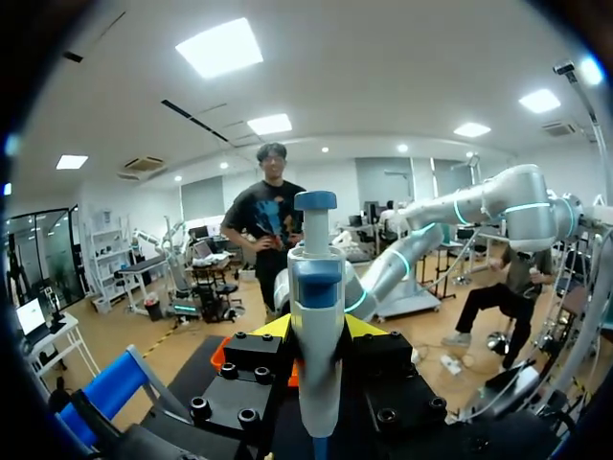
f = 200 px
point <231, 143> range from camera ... 10.4 ft
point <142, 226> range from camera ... 12.1 ft
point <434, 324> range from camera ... 5.7 ft
